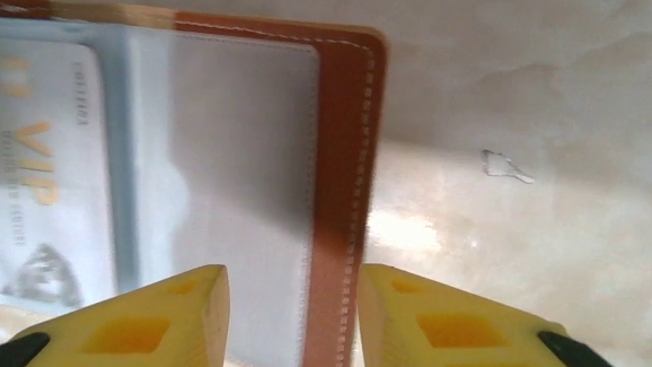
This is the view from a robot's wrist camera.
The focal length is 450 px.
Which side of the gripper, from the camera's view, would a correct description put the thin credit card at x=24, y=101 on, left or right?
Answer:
left
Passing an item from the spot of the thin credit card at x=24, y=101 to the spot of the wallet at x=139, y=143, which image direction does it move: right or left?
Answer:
right
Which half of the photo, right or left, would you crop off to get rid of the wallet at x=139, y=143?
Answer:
left
